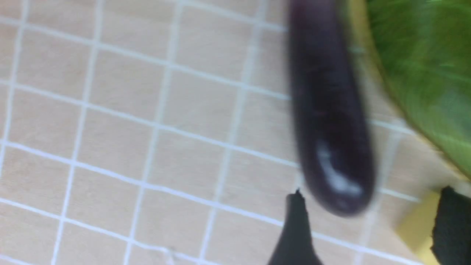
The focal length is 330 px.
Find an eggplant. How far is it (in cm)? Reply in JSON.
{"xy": [331, 129], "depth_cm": 17.1}
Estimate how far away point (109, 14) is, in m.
0.212
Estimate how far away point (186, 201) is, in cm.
21.9
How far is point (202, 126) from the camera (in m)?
0.214
